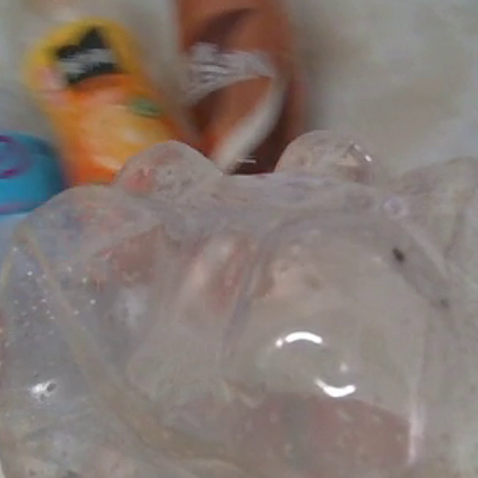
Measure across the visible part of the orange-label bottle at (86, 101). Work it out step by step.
Real size ≈ 5.1 cm
Edges: (50, 119), (145, 73)
Size in pixels = √((145 - 50)² + (119 - 73)²) = 106 px
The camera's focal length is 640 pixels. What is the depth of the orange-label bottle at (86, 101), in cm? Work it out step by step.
Distance from the camera = focal length · real size / size in pixels = 640 · 5.1 / 106 = 30.8 cm
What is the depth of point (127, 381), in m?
0.070
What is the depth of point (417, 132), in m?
0.305
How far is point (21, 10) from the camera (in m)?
0.338
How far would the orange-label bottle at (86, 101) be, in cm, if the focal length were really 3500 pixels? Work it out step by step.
Distance from the camera = focal length · real size / size in pixels = 3500 · 5.1 / 106 = 168.4 cm
